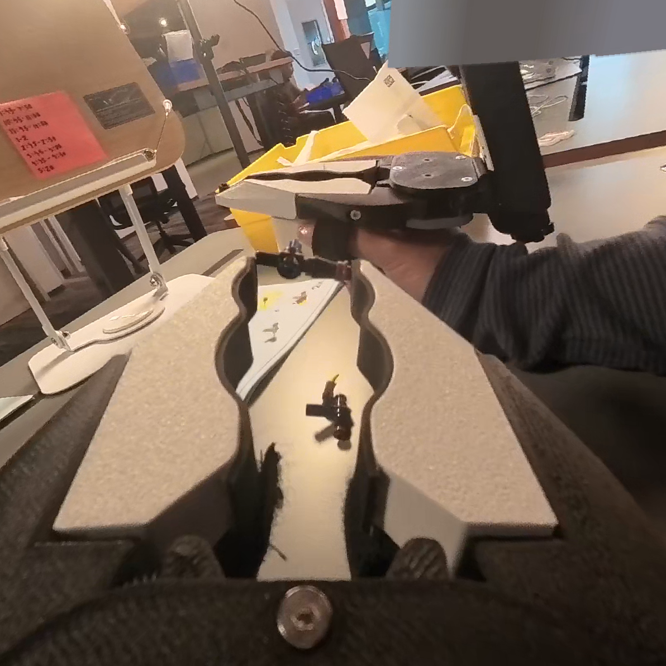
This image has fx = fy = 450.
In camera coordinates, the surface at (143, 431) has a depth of 0.076 m.
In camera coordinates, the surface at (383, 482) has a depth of 0.072 m.
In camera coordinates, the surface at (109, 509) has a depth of 0.065 m.
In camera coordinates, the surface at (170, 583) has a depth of 0.054 m.
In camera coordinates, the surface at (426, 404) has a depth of 0.085 m.
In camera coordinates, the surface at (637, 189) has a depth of 0.417 m.
